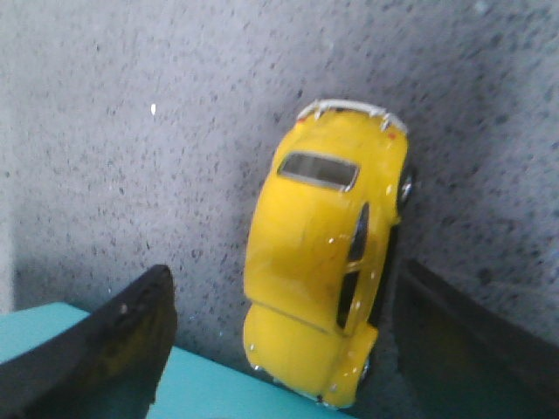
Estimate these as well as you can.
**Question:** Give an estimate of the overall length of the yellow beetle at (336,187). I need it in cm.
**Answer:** 10.5 centimetres.

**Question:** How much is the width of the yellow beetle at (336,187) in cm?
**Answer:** 4.6 centimetres.

